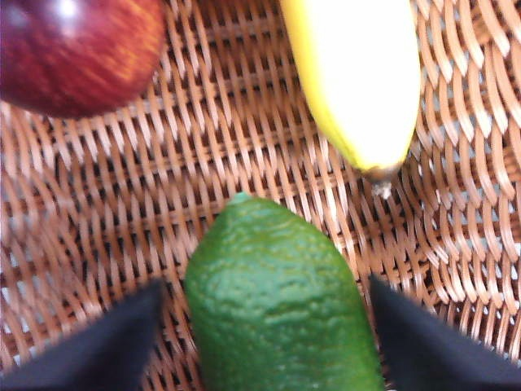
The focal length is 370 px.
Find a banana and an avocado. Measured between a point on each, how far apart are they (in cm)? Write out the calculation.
Banana: at (354, 73), depth ~ 10.9 cm
Avocado: at (281, 305), depth ~ 9.3 cm
Difference in the image plane ~ 6.7 cm
Depth difference = 10.9 - 9.3 = 1.6 cm
Straight-line distance = sqrt(difference in the image plane**2 + depth difference**2) = sqrt(6.7**2 + 1.6**2) = 6.9 cm
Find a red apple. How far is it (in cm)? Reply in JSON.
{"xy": [77, 53], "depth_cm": 9.7}
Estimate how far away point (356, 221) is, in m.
0.15
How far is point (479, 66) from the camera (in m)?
0.11
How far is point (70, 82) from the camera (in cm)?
10.2
